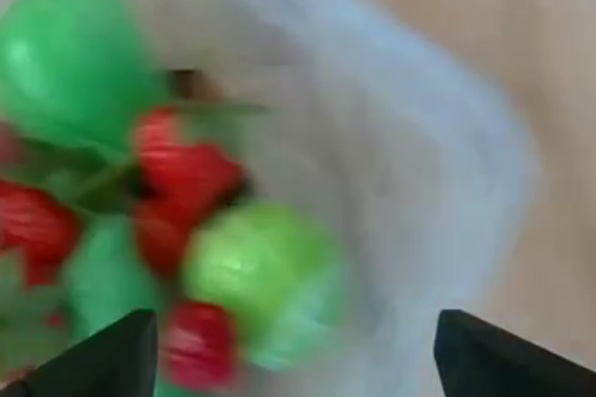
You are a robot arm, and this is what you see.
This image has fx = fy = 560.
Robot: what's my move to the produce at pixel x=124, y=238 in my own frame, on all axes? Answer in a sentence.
0.049 metres left, 0.001 metres up and 0.056 metres forward to get there.
